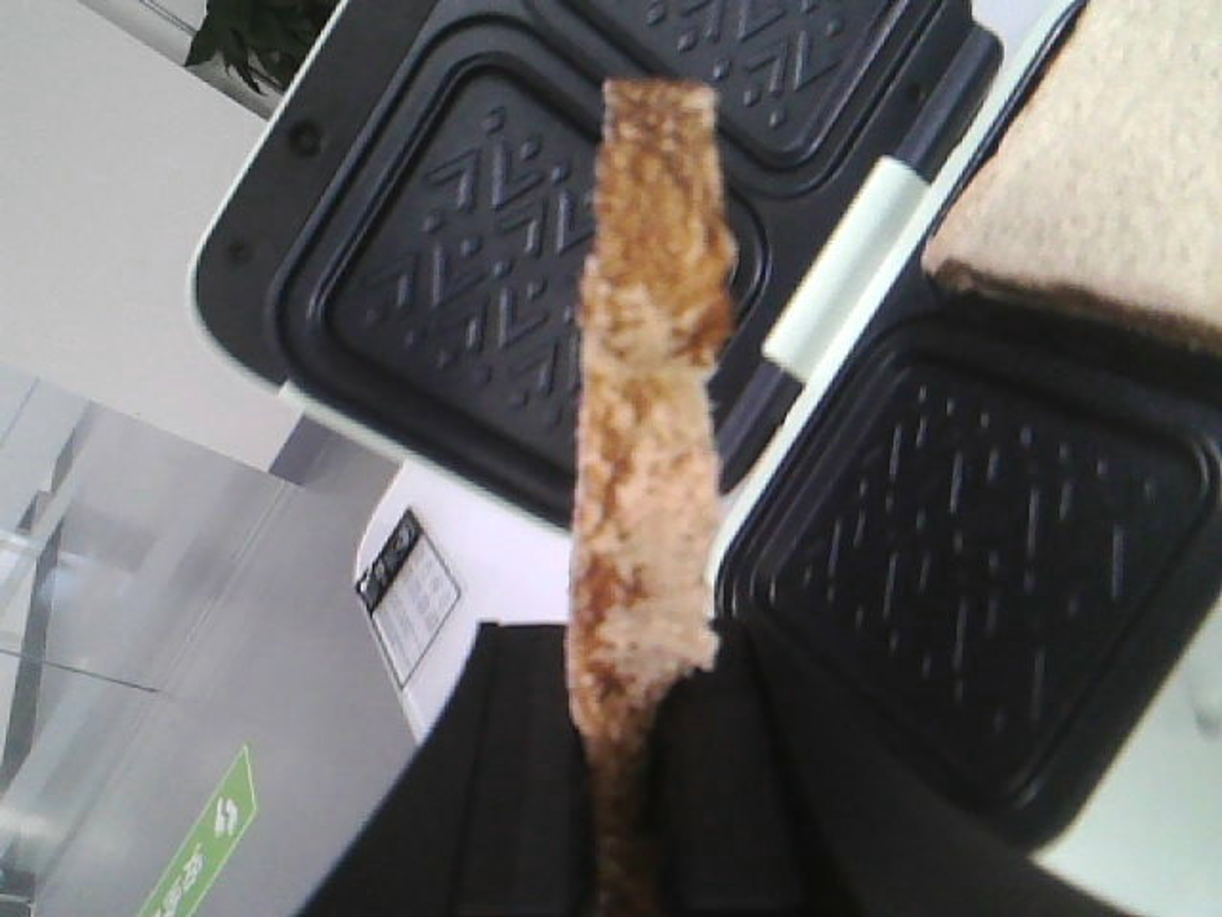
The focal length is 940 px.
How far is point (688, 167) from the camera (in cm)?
9.9
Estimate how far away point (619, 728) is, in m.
0.096
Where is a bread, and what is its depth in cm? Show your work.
Location: (655, 316)
Opposite edges: (578, 494), (717, 501)
Size in pixels = sqrt((717 - 578)^2 + (501 - 494)^2) = 139 px
Real size: about 1.5 cm
Depth = focal length * real size / size in pixels = 940 * 1.5 / 139 = 10.1 cm
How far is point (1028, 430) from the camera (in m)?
0.264
